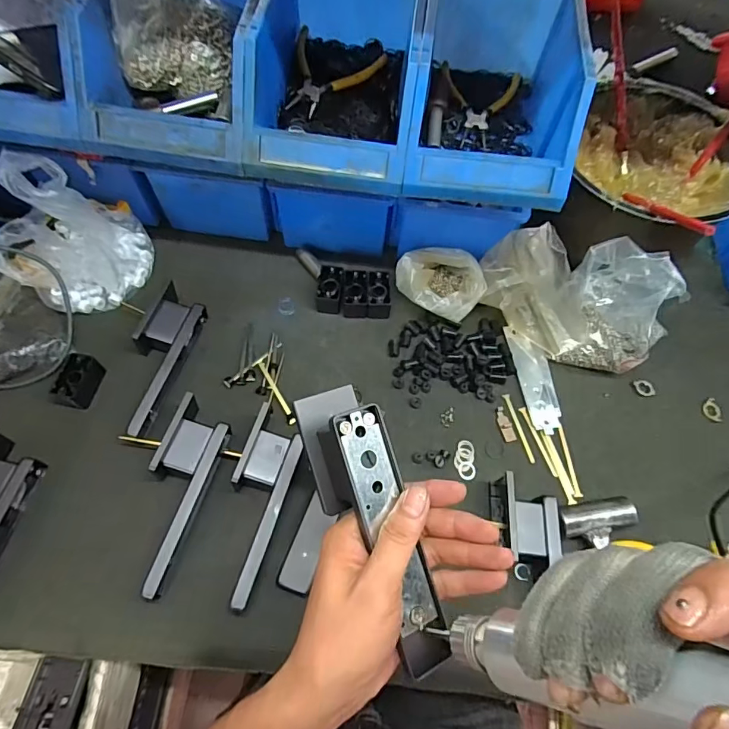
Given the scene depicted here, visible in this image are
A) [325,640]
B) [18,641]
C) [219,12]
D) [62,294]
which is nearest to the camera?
[325,640]

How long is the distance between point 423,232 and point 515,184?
0.156m

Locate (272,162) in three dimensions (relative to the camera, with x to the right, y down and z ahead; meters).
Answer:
(-0.087, -0.193, 0.441)

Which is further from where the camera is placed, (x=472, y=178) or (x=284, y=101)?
(x=284, y=101)

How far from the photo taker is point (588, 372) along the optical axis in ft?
1.827

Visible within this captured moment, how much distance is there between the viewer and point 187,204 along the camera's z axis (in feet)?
1.913

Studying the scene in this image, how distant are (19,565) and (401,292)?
0.488 metres

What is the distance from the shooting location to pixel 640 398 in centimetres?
54.6

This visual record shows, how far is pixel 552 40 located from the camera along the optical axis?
1.717 feet

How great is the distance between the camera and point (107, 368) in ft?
1.771

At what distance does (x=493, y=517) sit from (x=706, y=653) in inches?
13.06

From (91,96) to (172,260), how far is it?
204 millimetres

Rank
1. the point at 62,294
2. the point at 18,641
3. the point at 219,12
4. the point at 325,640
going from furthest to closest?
1. the point at 62,294
2. the point at 219,12
3. the point at 18,641
4. the point at 325,640

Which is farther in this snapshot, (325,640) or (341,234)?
(341,234)

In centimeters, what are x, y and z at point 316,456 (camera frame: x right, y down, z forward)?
(-3.4, 6.5, 32.8)

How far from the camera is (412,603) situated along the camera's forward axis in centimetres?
29.2

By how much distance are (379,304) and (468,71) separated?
0.306 m

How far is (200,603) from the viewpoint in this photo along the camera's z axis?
43.5 cm

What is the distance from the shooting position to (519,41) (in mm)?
539

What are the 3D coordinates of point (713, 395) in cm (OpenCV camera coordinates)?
(41.6, 3.7, 55.2)

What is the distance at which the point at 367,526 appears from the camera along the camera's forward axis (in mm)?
290

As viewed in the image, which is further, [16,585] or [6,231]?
[6,231]

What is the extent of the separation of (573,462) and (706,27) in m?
0.936
